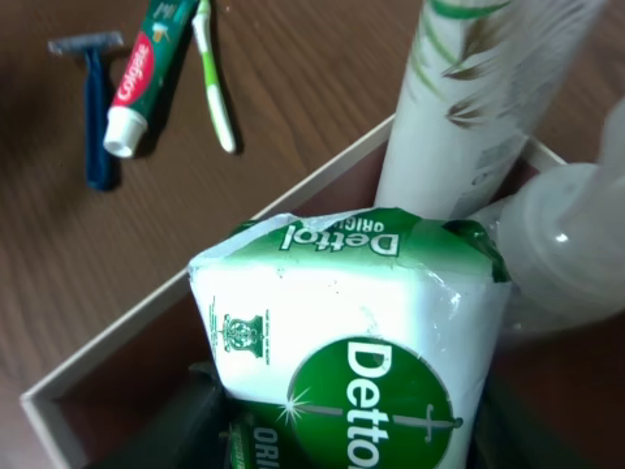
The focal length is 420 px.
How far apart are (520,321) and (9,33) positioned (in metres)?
0.372

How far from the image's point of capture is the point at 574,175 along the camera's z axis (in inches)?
4.34

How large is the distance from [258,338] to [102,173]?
0.221 m

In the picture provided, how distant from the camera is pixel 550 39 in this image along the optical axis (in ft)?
0.315

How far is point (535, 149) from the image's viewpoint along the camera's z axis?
16.1 cm

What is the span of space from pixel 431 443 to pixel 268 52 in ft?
0.949

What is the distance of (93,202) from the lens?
257mm

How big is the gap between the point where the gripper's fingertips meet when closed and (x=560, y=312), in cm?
7.0

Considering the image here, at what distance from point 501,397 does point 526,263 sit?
5.7 cm

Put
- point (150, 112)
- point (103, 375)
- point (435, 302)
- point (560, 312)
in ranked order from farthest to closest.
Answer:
point (150, 112) → point (103, 375) → point (560, 312) → point (435, 302)

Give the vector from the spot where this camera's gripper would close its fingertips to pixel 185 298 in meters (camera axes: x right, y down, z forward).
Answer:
(-0.062, -0.007, 0.090)

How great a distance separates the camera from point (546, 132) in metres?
0.270

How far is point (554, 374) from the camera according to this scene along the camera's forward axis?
207mm

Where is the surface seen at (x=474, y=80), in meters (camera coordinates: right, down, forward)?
(0.039, -0.037, 0.097)

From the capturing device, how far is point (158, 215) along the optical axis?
0.252 m

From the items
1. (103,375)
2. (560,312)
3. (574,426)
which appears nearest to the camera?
(560,312)

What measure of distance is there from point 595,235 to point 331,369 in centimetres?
7.5

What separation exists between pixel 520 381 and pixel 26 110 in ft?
1.102

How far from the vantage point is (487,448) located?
0.068 metres

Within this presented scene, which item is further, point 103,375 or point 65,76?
point 65,76

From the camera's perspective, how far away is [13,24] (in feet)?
1.037

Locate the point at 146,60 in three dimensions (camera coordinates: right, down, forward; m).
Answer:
(-0.103, -0.109, 0.274)

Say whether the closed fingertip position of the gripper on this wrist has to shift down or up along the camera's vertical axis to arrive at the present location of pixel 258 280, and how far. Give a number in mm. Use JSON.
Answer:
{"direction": "up", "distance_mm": 27}

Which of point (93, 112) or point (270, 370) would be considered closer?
point (270, 370)

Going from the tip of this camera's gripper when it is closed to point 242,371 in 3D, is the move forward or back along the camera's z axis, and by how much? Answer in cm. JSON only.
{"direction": "back", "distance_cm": 2.0}

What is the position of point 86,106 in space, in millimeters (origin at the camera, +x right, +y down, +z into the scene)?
(-139, -80, 274)

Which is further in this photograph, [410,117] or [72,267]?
[72,267]
